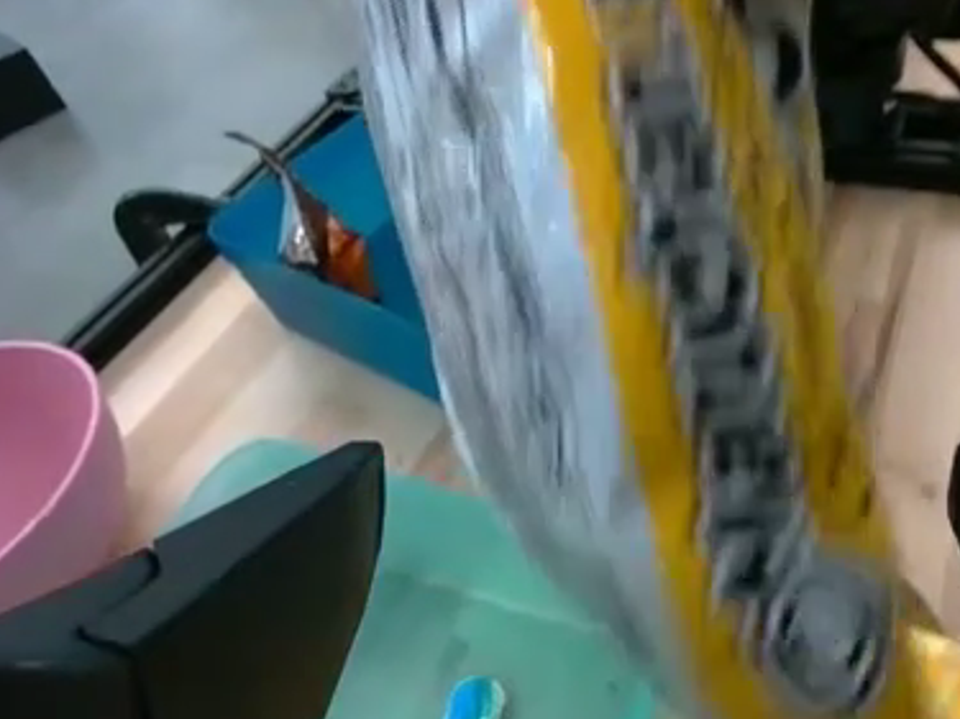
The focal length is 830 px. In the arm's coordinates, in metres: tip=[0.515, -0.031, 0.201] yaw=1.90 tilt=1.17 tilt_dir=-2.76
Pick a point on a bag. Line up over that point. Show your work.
Bag: at (641, 300)
Spot straight below the gripper: (672, 475)
Gap right in the image ≈ -0.001 m
Gap up in the image ≈ -0.015 m (measured in the arm's xy plane; from this camera angle, the point appears above the landing spot)
Image right, in the arm's axes = (cos(yaw), sin(yaw)) = (cos(1.90), sin(1.90)) = (-0.323, 0.946)
Image up, in the arm's axes = (-sin(yaw), cos(yaw)) = (-0.946, -0.323)
Move = gap right · image right + gap up · image up = -0.001 · (-0.323, 0.946) + (-0.015) · (-0.946, -0.323) = (0.015, 0.004) m
New position = tip + move = (0.515, -0.031) + (0.015, 0.004) = (0.530, -0.027) m
Distance to move = √(0.015² + 0.004²) = 0.016 m
Lined up before the move (within 0.02 m)? 0.016 < 0.02, so yes
